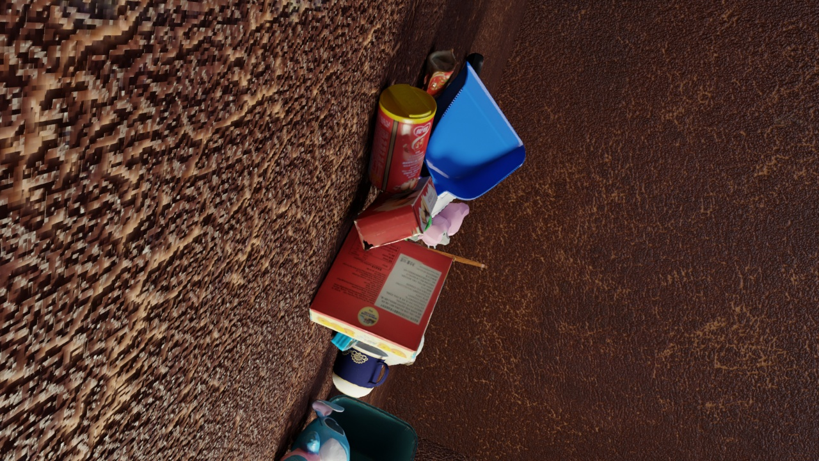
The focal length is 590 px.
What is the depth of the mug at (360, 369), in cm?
107.6
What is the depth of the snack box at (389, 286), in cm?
75.9
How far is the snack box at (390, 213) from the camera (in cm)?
78.9
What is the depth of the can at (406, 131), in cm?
71.4
